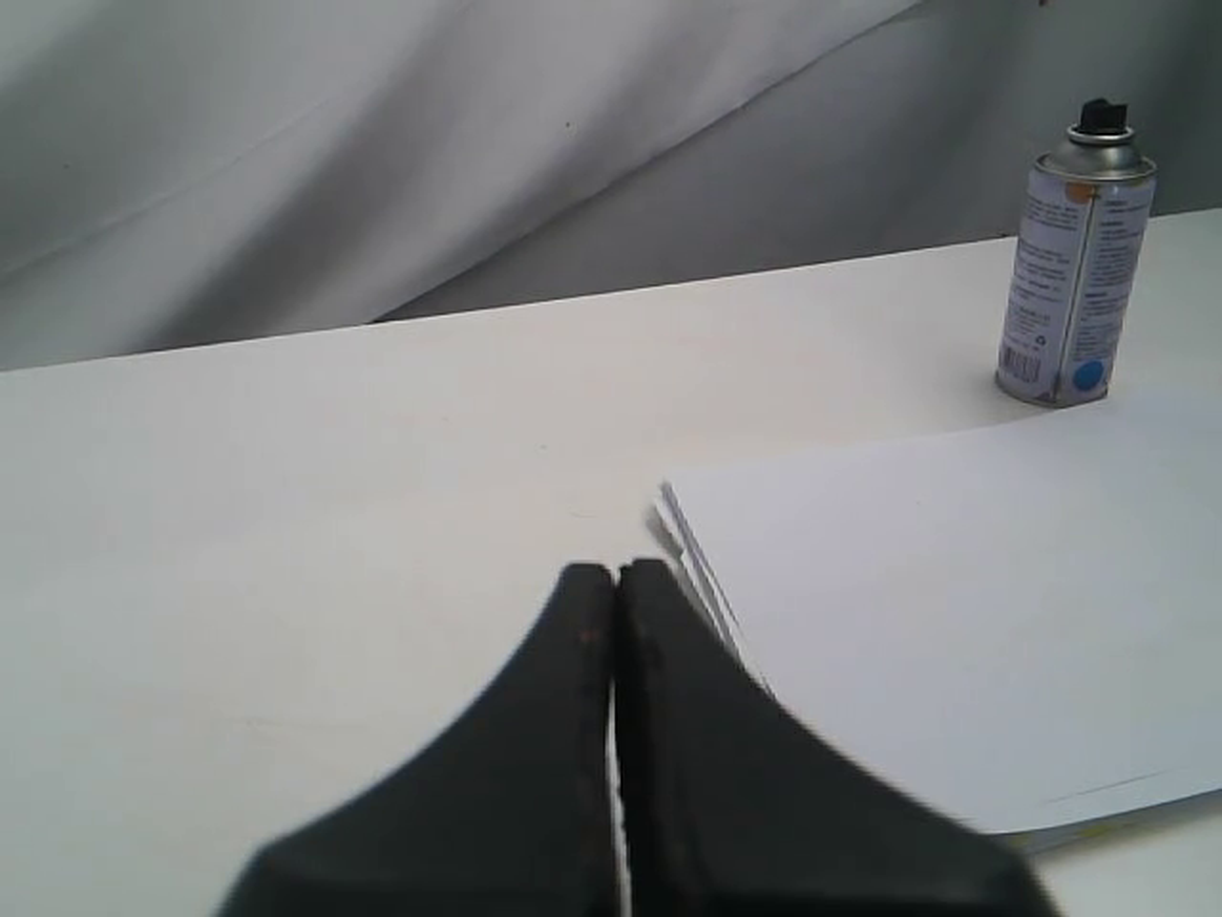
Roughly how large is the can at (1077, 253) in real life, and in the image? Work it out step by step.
Actual size ≈ 16.2 cm
Opposite edges: (1046, 405), (1109, 103)
Size in the image = √((1109 − 1046)² + (405 − 103)²) = 309 px
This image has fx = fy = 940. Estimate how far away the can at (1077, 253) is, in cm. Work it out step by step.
Depth = focal length × actual size ÷ size in the image = 940 × 16.2 ÷ 309 = 49.3 cm
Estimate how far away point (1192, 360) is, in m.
0.572
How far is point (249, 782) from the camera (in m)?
0.342
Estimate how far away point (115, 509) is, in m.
0.509
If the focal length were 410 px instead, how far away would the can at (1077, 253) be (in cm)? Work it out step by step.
Depth = focal length × actual size ÷ size in the image = 410 × 16.2 ÷ 309 = 21.5 cm
